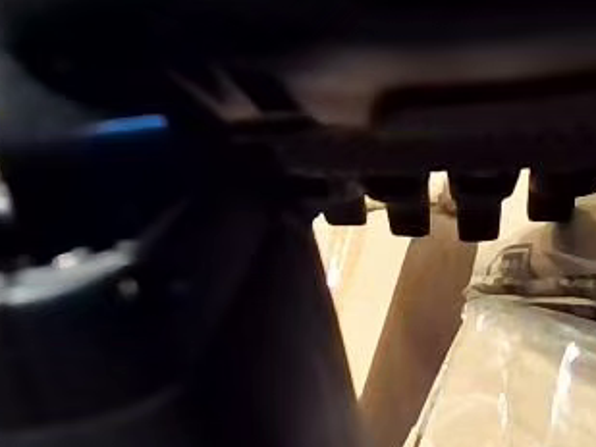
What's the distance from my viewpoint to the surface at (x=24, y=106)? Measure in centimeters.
It's about 6.0 cm away.
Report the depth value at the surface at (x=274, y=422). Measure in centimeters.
That's 6.1 cm.
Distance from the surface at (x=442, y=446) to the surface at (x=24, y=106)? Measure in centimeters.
That's roughly 14.6 cm.
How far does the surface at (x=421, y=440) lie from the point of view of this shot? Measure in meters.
0.174 m.
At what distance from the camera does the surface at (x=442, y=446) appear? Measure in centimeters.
That's 16.5 cm.
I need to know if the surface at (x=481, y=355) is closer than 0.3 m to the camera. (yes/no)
Yes
